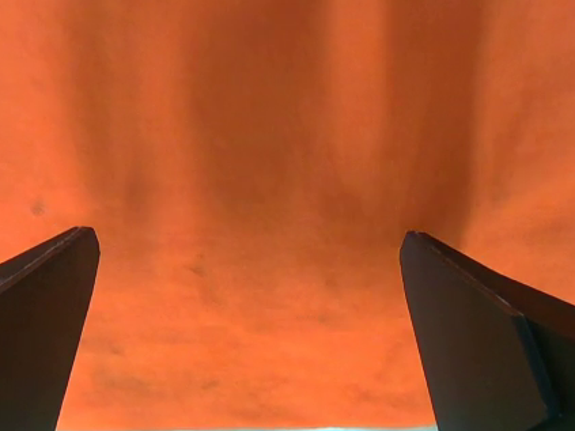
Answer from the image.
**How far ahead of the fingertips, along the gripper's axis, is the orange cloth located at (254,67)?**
I'd say 3.2 centimetres.

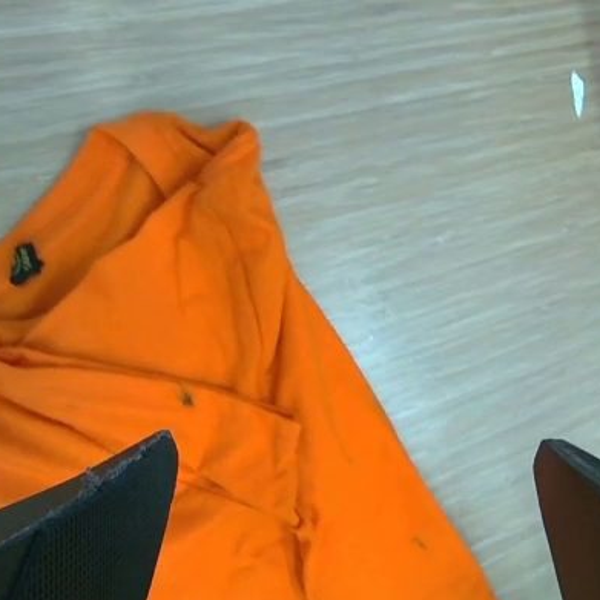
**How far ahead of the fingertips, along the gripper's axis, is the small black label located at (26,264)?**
I'd say 14.9 centimetres.

